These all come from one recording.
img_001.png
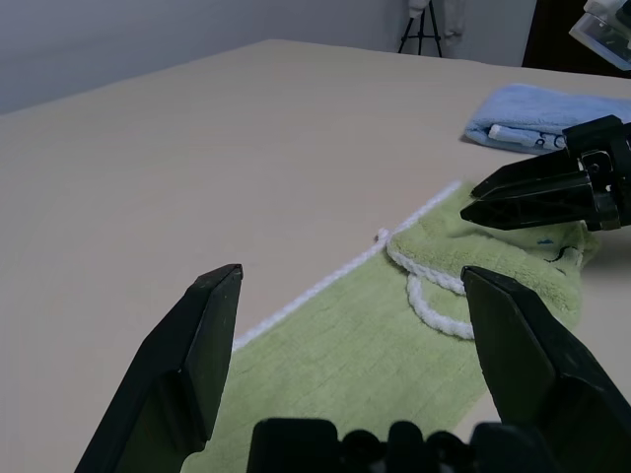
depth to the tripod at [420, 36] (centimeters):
241
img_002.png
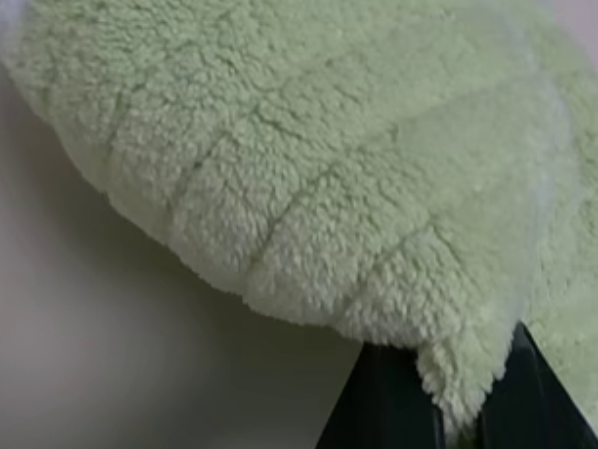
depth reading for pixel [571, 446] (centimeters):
8
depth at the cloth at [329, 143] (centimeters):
10
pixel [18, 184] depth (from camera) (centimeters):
16
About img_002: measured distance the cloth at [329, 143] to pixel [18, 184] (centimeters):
9
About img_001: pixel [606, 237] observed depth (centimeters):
33
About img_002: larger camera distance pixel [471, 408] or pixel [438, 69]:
pixel [438, 69]
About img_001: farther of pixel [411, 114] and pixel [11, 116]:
pixel [11, 116]
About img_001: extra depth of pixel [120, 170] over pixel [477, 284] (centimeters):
38
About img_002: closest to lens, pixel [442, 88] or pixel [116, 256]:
pixel [442, 88]
